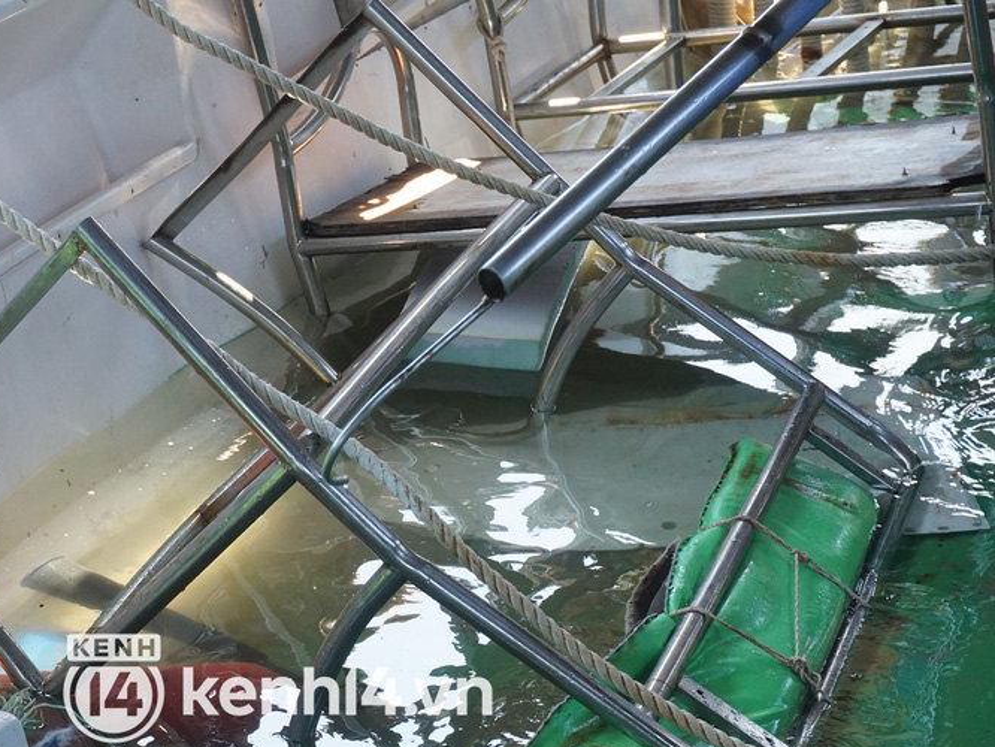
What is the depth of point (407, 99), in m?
4.734
